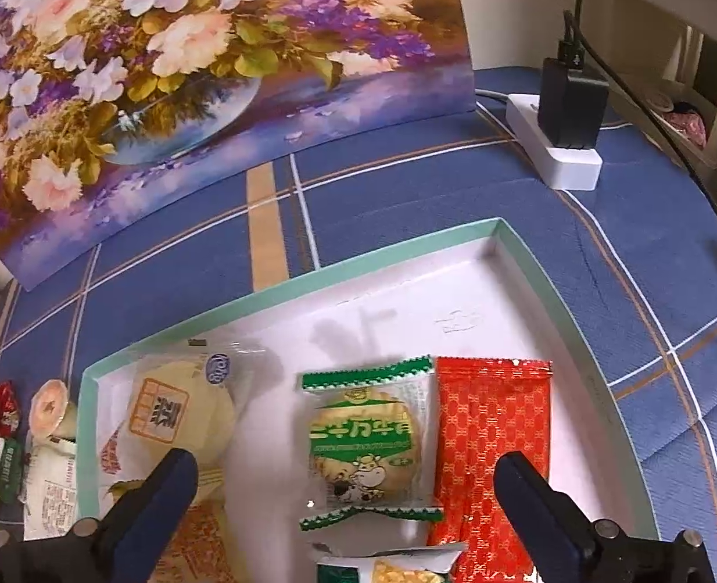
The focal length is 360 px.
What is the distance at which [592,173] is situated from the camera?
8.98 inches

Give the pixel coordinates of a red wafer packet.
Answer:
[493, 471]

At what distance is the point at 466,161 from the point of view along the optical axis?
0.27m

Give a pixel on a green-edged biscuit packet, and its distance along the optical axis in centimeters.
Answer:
[366,443], 14.3 centimeters

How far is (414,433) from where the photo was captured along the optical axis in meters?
0.14

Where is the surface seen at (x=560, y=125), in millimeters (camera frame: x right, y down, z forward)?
(148, -127, 213)

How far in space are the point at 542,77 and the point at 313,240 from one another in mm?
220

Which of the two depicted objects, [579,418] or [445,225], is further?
[445,225]

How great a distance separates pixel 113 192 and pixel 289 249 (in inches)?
8.64

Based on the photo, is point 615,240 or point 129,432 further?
point 615,240

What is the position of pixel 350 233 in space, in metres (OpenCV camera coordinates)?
(-0.005, -0.040, 0.247)

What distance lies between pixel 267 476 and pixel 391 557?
0.08m

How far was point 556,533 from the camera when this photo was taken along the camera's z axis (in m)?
0.06

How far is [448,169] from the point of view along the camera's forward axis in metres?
0.27

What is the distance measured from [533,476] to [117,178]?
394mm

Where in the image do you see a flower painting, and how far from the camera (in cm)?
(197, 71), 24.8 cm

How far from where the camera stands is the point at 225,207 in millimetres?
297

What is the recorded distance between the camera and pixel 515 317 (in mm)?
188

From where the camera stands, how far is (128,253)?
29.9 cm

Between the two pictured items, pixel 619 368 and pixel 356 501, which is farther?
pixel 619 368

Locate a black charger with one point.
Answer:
[562, 129]
